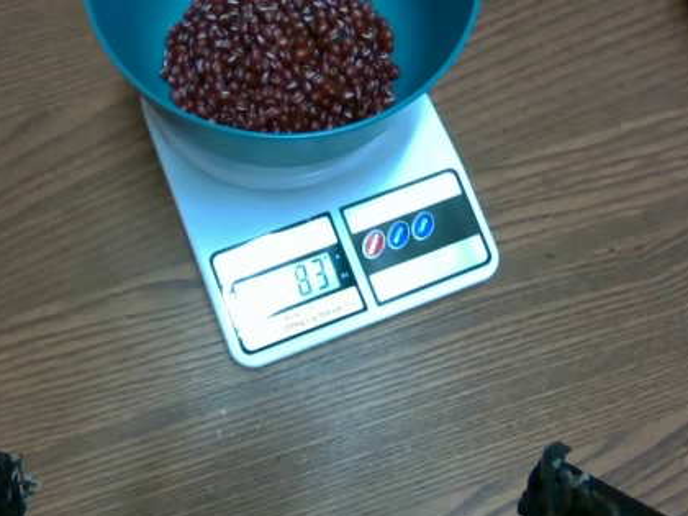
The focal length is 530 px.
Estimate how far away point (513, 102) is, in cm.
32.2
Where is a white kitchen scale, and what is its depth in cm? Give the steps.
Position in the image: (343, 239)
Endpoints: (189, 239), (449, 142)
Apparent span = √((449 − 189)² + (239 − 142)²) = 278 px
Real span ≈ 15.0 cm
Distance = focal length × real span / apparent span = 530 × 15.0 / 278 = 28.6 cm
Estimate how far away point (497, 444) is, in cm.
27.6
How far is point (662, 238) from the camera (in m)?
0.303
